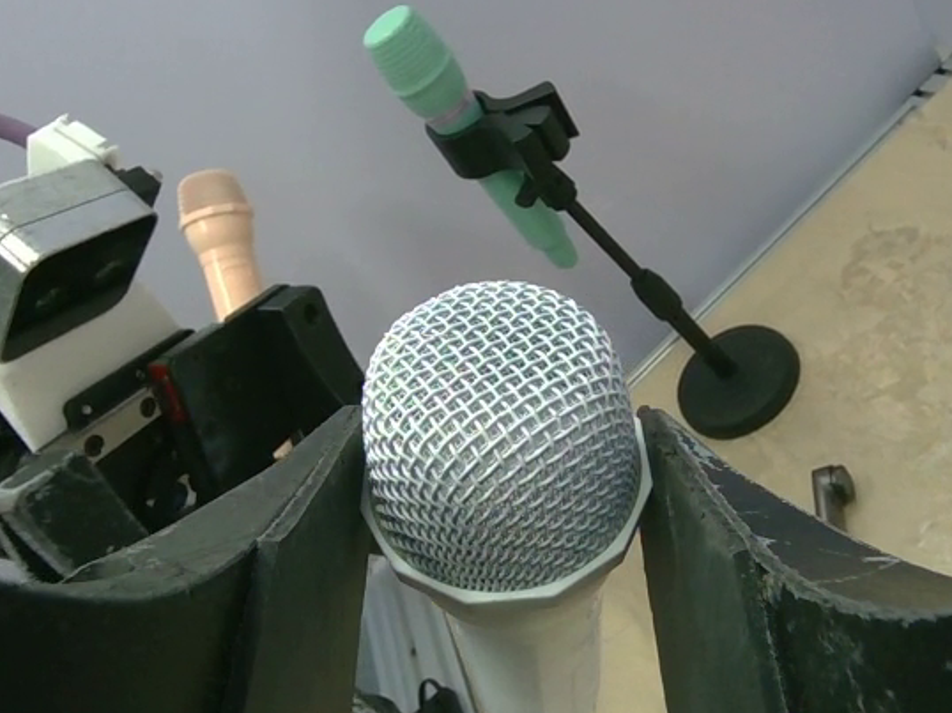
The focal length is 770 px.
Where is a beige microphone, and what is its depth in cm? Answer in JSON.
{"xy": [213, 202], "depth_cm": 51.6}
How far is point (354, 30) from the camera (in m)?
0.61
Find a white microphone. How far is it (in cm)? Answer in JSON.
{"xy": [505, 494], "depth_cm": 10.9}
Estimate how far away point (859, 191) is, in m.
0.70
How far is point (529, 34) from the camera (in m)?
0.65
